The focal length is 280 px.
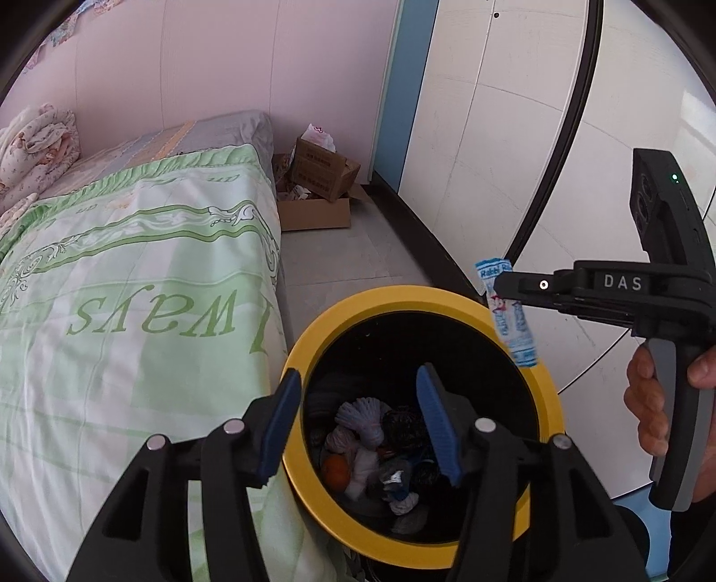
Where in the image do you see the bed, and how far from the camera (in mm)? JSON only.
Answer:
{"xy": [134, 291], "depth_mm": 227}

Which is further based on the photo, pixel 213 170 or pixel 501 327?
pixel 213 170

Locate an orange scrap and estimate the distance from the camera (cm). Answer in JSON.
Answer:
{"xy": [335, 470], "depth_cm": 35.7}

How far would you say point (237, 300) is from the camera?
9.78 inches

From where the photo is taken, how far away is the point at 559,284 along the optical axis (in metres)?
0.129

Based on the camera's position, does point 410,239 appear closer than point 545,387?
No

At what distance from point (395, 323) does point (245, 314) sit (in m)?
0.158

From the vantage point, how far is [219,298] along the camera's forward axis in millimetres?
251

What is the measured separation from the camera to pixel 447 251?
0.999 metres

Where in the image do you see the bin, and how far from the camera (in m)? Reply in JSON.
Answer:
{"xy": [308, 353], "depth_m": 0.224}

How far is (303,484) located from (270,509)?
0.029 m

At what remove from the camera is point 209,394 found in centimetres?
18.2

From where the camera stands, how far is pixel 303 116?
1.204 m

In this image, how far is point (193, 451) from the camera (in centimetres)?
6.6

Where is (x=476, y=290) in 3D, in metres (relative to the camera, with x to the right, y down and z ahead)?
(0.399, -0.050, 0.870)

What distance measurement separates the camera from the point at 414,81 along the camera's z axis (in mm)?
917

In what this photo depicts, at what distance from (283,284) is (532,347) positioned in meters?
0.411

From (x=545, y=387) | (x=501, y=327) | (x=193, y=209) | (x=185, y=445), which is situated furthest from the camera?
(x=193, y=209)

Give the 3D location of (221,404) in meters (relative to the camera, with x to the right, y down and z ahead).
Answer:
(-0.103, 0.074, 0.179)

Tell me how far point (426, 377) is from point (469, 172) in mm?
895
